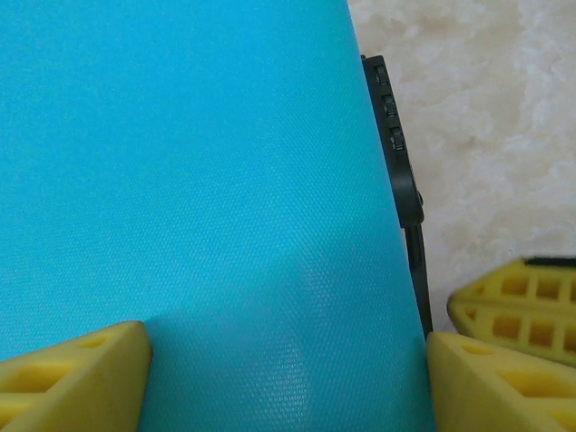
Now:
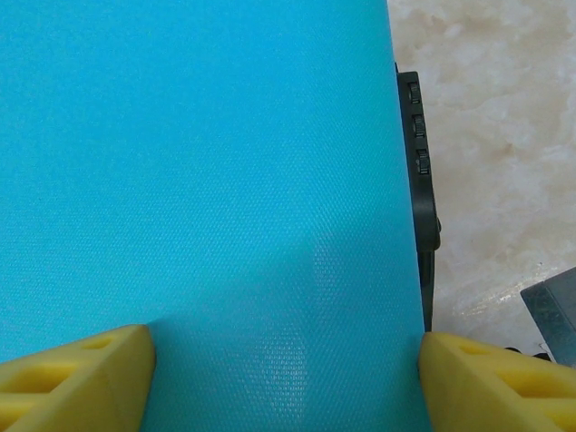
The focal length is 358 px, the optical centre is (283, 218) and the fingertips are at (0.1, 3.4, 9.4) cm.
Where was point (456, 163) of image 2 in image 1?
[424, 159]
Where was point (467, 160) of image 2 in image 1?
[434, 155]
